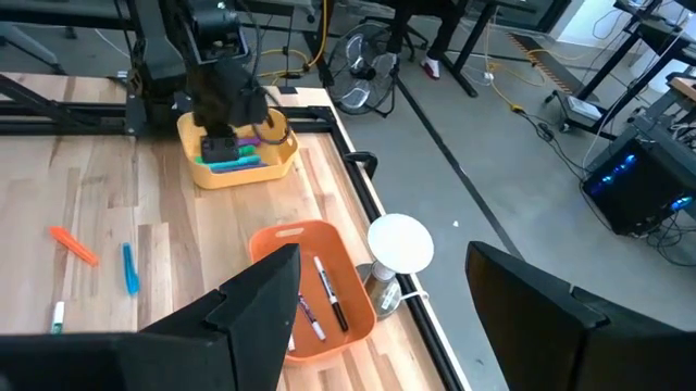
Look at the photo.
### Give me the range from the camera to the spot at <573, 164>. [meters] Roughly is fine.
2.82 m

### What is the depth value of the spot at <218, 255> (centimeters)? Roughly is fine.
58 cm

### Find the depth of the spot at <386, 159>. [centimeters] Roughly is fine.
222 cm

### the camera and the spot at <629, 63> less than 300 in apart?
Yes

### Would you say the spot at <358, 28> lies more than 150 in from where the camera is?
No

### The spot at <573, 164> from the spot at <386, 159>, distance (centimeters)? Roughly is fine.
168 cm

